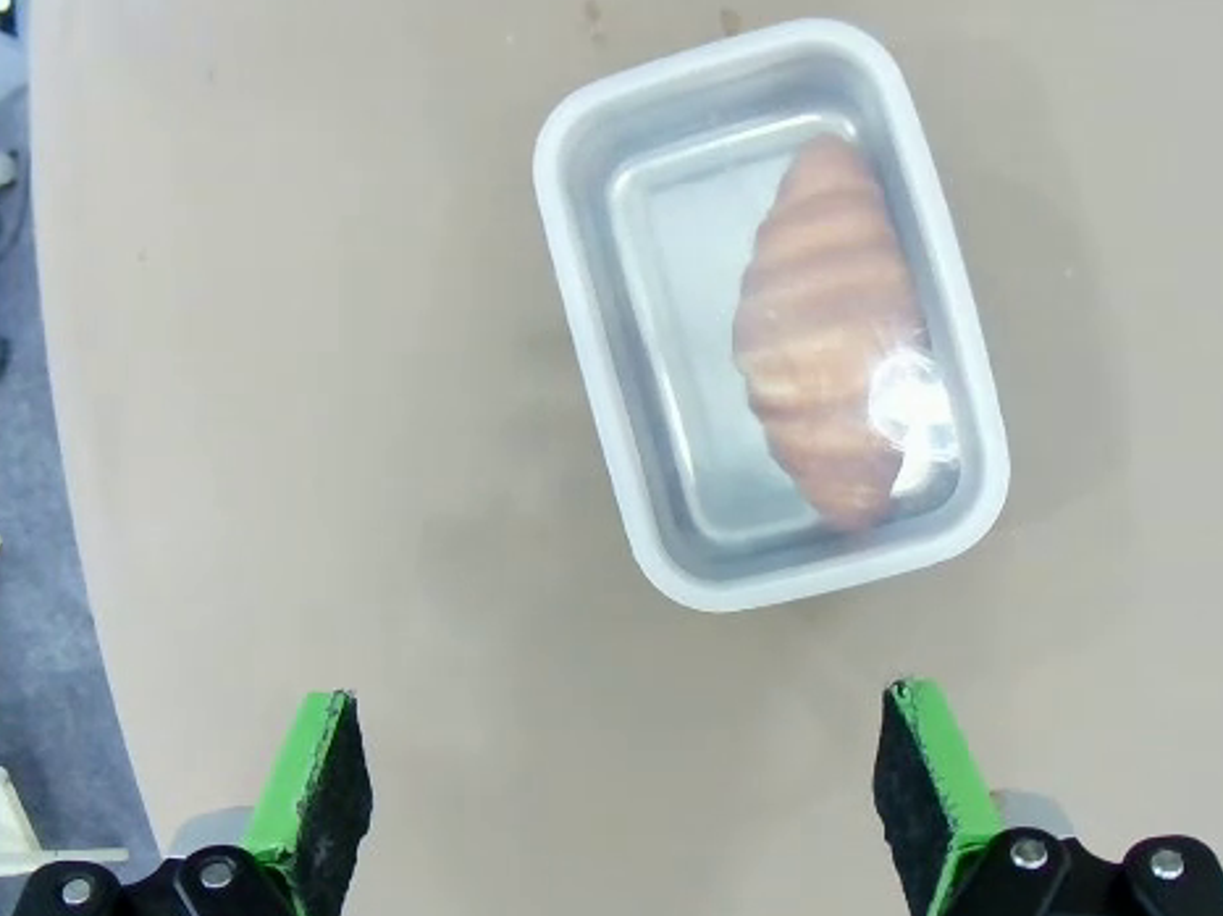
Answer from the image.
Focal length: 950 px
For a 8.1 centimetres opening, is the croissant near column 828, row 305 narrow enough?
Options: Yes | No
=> Yes
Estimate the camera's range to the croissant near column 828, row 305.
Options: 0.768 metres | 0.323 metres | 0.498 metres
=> 0.323 metres
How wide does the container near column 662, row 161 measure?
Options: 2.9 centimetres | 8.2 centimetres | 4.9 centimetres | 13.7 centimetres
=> 13.7 centimetres
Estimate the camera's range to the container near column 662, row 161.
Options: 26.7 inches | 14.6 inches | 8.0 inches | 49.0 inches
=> 14.6 inches
